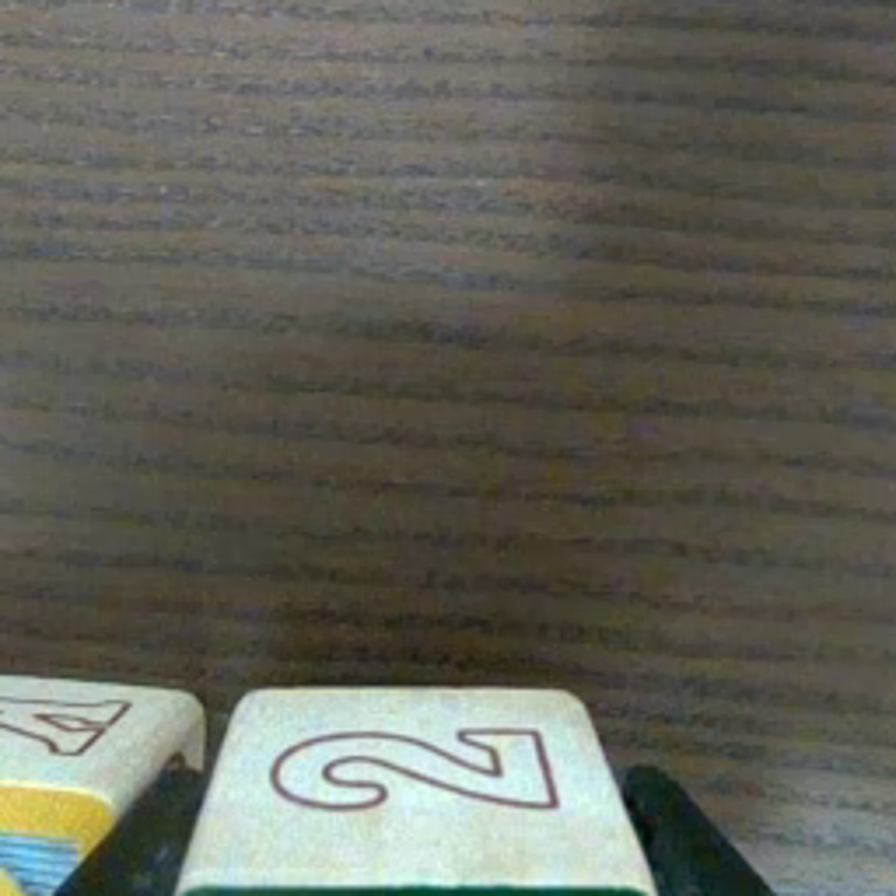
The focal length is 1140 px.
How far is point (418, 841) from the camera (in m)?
0.074
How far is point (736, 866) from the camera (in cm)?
7.8
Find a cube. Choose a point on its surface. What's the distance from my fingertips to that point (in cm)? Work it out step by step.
Where the fingertips would meet: pixel (382, 841), depth ~ 9.5 cm
Cube: pixel (411, 894), depth ~ 6.9 cm
Ahead = object depth - fingertip depth = 6.9 - 9.5 = -2.6 cm
Right of the fingertips ~ 0.2 cm
Down from the fingertips ~ -0.6 cm
Distance = sqrt(ahead**2 + right**2 + down**2) = sqrt((-2.6)**2 + 0.2**2 + (-0.6)**2) = 2.7 cm
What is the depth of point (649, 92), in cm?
10.9
